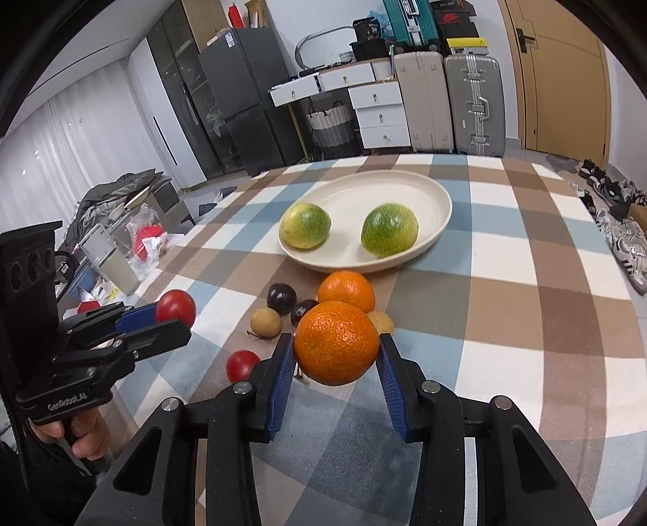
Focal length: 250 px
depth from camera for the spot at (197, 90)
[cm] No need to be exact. approx. 171 centimeters
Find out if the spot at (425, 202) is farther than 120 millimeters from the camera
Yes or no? yes
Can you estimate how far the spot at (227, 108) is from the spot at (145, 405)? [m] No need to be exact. approx. 2.43 meters
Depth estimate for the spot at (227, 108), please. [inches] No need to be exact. approx. 68 inches
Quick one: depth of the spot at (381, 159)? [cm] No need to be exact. approx. 44 centimeters
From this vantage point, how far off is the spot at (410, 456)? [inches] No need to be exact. approx. 5 inches
